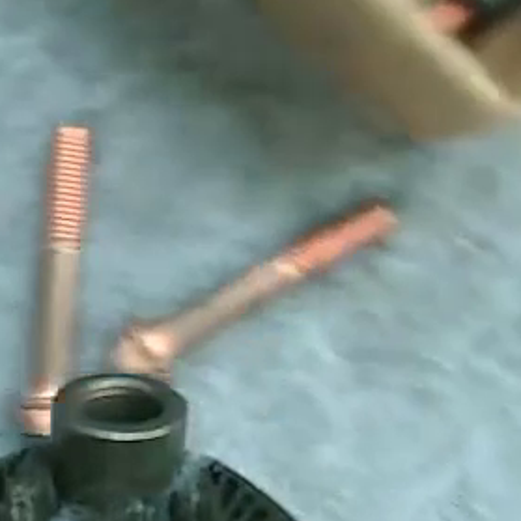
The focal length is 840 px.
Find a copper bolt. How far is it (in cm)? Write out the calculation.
Pixel: (150, 346)
Endpoints: (116, 367), (394, 227)
Size in pixels = √((394 − 116)² + (367 − 227)²) = 311 px
Real size ≈ 7.6 cm
Depth = focal length × real size ÷ size in pixels = 840 × 7.6 ÷ 311 = 20.5 cm
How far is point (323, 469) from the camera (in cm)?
21.7
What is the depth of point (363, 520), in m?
0.218
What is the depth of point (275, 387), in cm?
21.5
